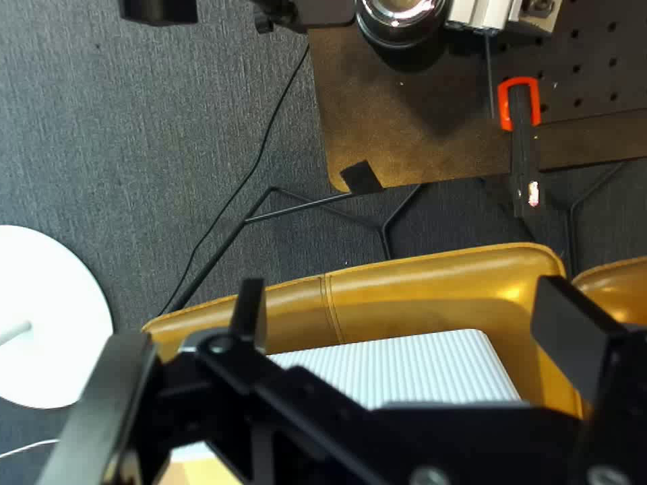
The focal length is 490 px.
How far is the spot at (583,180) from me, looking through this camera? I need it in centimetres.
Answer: 114.2
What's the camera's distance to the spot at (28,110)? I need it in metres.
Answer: 1.326
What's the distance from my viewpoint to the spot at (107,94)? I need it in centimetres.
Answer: 127.9
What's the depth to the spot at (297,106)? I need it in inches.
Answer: 47.6
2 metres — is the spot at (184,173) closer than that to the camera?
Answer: yep
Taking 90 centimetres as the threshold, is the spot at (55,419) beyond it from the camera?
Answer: yep
